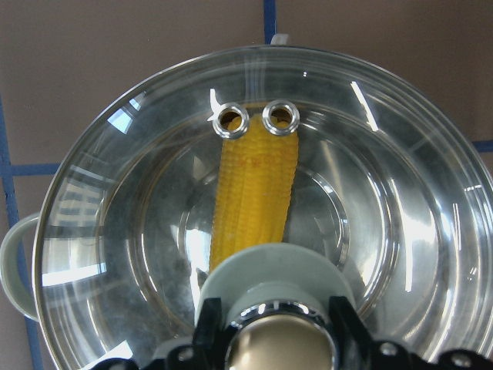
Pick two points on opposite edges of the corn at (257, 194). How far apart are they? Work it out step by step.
Real size ≈ 4.8 cm
Opposite edges: (217, 190), (290, 199)
Apparent size = √((290 - 217)² + (199 - 190)²) = 74 px
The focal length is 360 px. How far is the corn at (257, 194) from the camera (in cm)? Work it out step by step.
Depth = focal length · real size / apparent size = 360 · 4.8 / 74 = 23.4 cm
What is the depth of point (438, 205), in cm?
20.6
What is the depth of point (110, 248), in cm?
21.2
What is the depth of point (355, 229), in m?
0.28
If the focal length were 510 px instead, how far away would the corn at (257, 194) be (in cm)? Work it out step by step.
Depth = focal length · real size / apparent size = 510 · 4.8 / 74 = 33.1 cm
